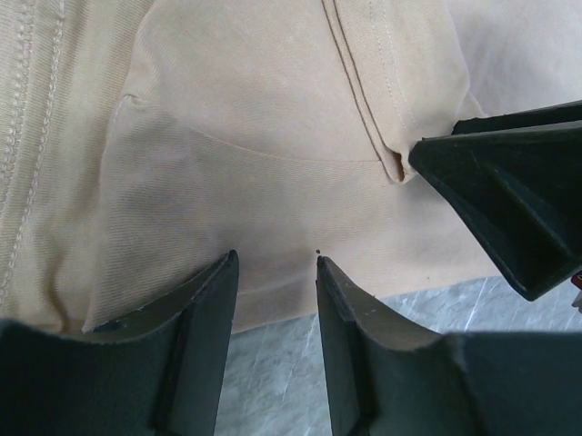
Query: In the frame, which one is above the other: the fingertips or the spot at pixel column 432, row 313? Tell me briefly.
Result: The fingertips appear above the spot at pixel column 432, row 313 in the frame.
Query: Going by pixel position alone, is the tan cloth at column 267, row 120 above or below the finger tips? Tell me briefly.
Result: In the picture, the tan cloth at column 267, row 120 is above the finger tips.
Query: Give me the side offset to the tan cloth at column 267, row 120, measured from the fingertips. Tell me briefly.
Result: That's 0.4 cm left.
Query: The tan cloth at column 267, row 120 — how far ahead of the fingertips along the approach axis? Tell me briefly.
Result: 4.4 cm in the pointing direction.
